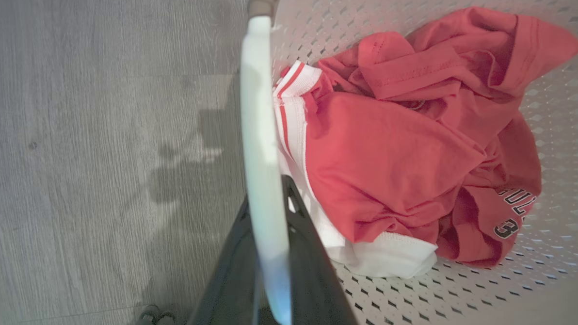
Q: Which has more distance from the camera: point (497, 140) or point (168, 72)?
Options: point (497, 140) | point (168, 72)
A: point (168, 72)
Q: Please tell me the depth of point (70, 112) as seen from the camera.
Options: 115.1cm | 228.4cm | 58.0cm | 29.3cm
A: 29.3cm
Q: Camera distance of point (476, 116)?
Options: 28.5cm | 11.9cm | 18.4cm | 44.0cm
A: 18.4cm
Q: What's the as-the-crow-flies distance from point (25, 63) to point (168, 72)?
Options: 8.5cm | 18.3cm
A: 18.3cm
